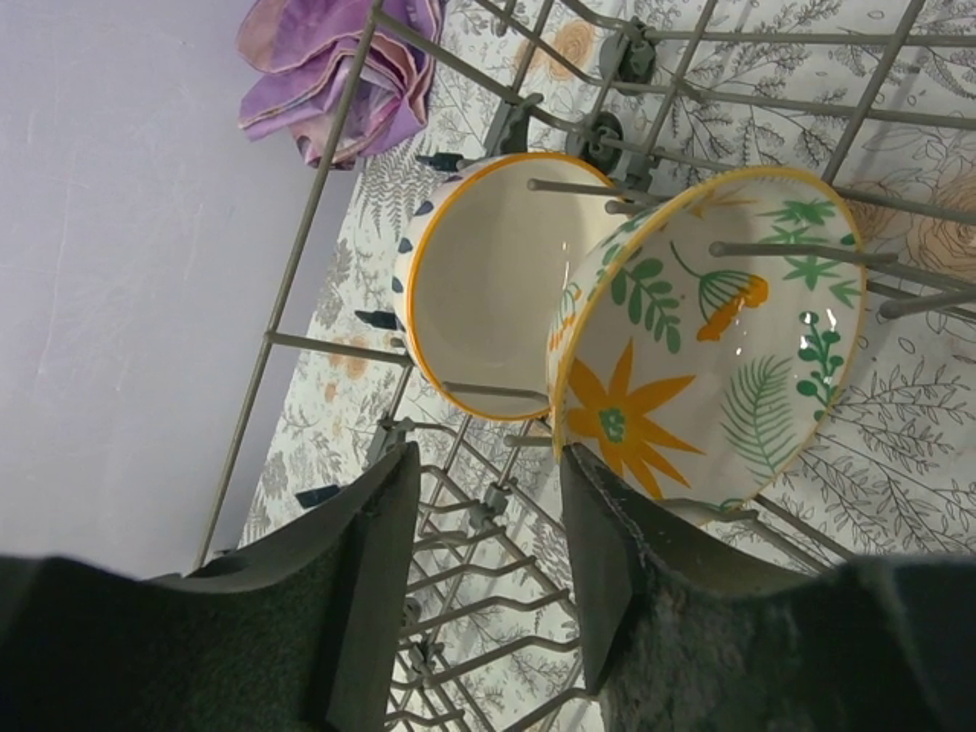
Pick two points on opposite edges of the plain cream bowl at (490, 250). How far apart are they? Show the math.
Real size ≈ 10.0 cm
Opposite edges: (447, 396), (538, 152)
Apparent size = sqrt((538 - 447)^2 + (396 - 152)^2) = 260 px
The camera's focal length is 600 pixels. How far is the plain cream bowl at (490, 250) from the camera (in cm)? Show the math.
Depth = focal length * real size / apparent size = 600 * 10.0 / 260 = 23.1 cm
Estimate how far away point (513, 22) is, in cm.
28.0
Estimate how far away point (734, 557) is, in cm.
7.5
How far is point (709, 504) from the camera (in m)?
0.214
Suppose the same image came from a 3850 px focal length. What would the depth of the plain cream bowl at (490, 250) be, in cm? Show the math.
Depth = focal length * real size / apparent size = 3850 * 10.0 / 260 = 148.1 cm
